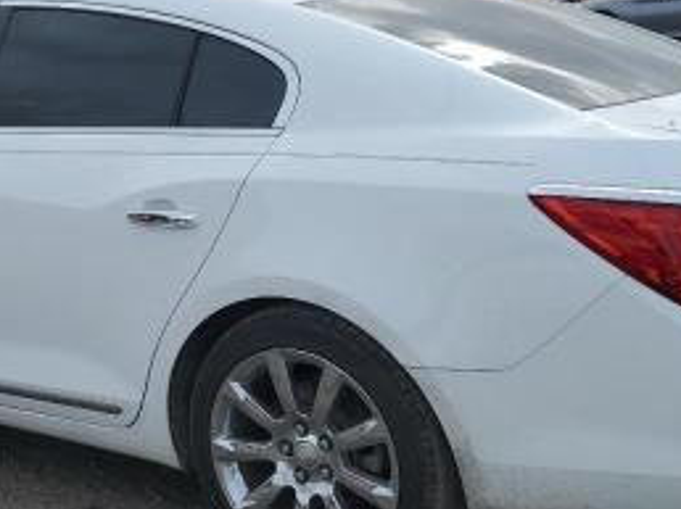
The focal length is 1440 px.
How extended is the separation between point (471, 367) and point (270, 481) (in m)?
0.72

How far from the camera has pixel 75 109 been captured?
13.6 feet

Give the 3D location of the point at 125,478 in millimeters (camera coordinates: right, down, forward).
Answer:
(-699, 730, 4650)

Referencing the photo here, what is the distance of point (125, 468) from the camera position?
187 inches

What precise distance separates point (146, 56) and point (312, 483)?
4.26ft

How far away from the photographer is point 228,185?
147 inches

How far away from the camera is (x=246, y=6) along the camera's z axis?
3968 mm

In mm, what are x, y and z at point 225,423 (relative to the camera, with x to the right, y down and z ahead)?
(-305, 448, 3816)

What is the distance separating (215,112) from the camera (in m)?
3.88

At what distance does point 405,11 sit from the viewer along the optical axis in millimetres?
4109

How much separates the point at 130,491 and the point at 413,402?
4.63 ft

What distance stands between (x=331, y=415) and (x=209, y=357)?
1.23 feet

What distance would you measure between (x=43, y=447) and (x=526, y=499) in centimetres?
209

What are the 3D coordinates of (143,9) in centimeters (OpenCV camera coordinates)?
(-57, -71, 413)

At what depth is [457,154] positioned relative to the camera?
3.45 meters

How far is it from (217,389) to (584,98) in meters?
1.20

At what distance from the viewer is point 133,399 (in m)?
3.99

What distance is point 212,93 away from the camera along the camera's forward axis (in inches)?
154
